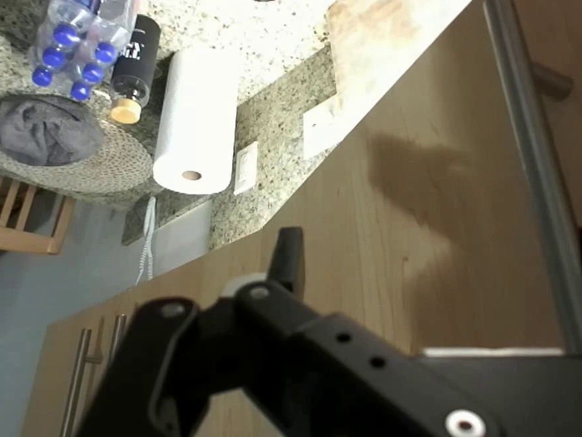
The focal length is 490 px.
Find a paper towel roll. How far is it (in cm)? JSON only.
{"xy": [192, 168], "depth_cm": 98.1}
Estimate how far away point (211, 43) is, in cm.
107.2
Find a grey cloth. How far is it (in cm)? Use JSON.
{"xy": [44, 129], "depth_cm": 102.4}
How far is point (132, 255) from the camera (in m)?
1.413
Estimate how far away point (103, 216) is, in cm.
164.1
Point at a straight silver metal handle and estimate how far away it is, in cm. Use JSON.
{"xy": [76, 379], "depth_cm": 63.3}
